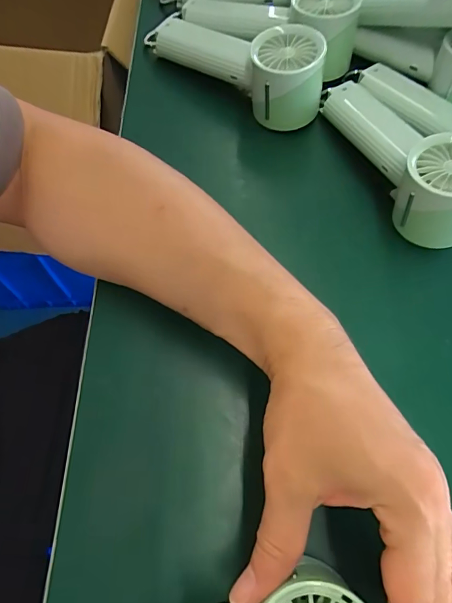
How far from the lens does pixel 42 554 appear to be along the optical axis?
1.218 ft

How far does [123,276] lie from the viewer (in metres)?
0.271

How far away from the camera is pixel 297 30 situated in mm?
330

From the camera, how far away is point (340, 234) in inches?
13.56

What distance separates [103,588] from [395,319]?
0.914 ft

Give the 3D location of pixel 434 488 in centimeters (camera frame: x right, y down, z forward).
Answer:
(8.8, 7.9, 17.3)

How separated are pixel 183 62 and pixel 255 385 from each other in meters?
0.319

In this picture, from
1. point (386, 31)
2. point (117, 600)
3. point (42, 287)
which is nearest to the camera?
point (117, 600)

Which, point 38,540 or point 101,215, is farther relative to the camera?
point 38,540

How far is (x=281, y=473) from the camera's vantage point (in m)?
0.192

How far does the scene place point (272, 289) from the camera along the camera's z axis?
222mm

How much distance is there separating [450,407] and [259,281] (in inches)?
7.60

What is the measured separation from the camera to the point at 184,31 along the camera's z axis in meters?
0.381

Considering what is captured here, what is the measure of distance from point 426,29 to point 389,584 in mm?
415

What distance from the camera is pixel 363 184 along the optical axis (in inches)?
13.42

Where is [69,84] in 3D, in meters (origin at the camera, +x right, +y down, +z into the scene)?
(-0.167, -0.232, 0.421)

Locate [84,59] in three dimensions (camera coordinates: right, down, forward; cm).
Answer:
(-14.6, -25.0, 40.7)

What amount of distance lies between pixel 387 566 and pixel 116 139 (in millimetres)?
286

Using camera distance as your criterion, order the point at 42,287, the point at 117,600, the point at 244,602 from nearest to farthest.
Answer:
the point at 244,602 → the point at 117,600 → the point at 42,287

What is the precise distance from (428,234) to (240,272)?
16.7 cm

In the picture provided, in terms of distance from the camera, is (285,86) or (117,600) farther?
(285,86)

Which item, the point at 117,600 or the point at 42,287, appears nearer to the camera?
the point at 117,600

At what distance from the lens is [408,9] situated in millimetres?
343
